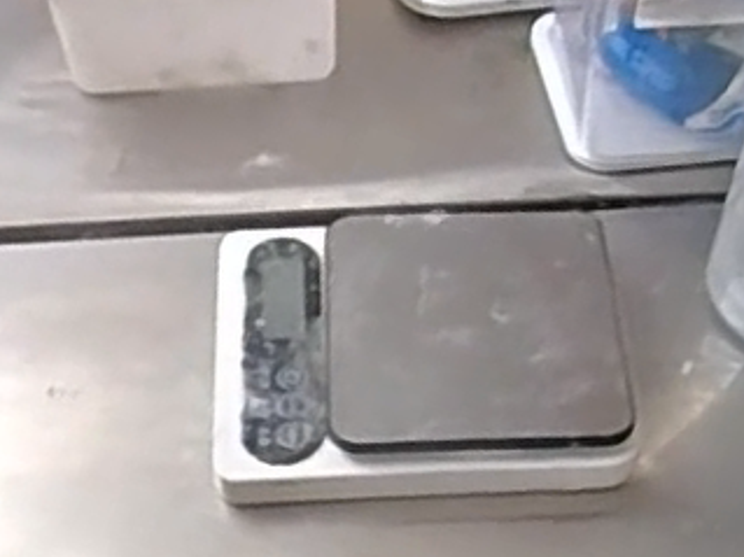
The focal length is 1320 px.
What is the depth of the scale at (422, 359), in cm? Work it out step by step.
Opposite edges: (213, 362), (628, 362)
Actual span ≈ 17.8 cm
Apparent span = 628 - 213 = 415 px
Distance from the camera = focal length · actual span / apparent span = 1320 · 17.8 / 415 = 56.6 cm
